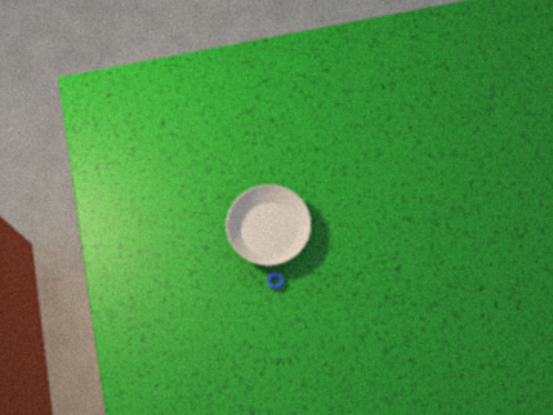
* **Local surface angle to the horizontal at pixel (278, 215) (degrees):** 1°
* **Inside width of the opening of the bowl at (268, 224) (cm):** 10.7 cm
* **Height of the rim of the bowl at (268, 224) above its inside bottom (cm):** 2.2 cm
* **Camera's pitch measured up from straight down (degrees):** 20°
